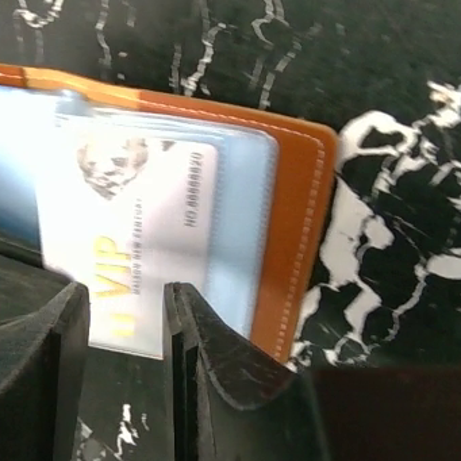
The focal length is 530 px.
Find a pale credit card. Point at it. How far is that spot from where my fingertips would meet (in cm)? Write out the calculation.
Where the fingertips would meet: at (124, 292), depth ~ 14.9 cm
Pale credit card: at (127, 196), depth ~ 16.0 cm
Forward = object depth - fingertip depth = 16.0 - 14.9 = 1.1 cm
Right of the fingertips ~ 0.0 cm
Down from the fingertips ~ -2.7 cm
Distance = sqrt(forward**2 + right**2 + down**2) = sqrt(1.1**2 + 0.0**2 + (-2.7)**2) = 2.9 cm
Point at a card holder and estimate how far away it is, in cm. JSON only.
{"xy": [307, 145], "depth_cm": 13.5}
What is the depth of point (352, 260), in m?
0.15
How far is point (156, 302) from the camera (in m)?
0.18
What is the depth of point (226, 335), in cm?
10.0
